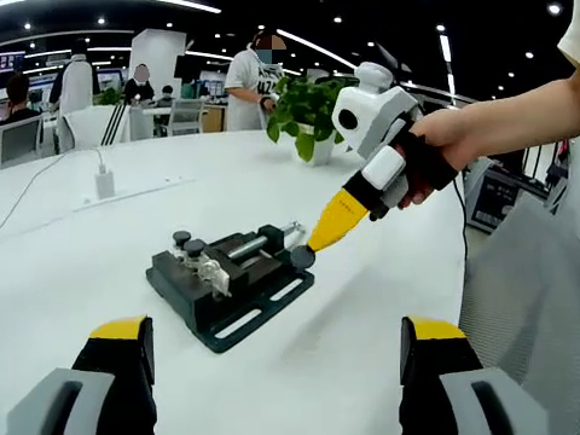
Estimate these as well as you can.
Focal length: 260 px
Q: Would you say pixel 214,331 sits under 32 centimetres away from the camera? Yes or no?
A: Yes.
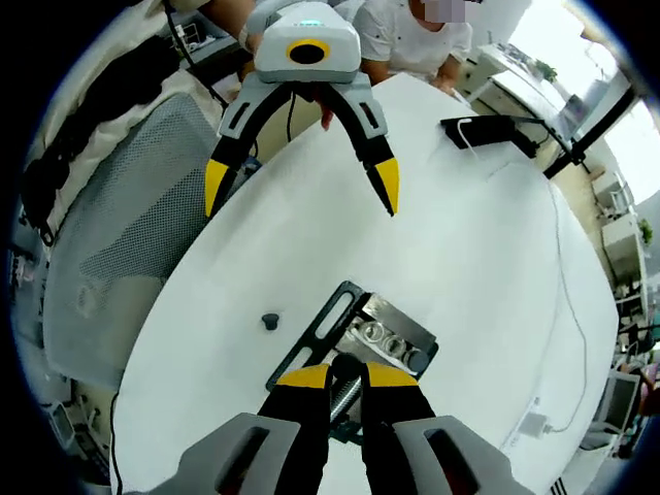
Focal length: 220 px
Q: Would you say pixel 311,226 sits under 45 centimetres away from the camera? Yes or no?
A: Yes.
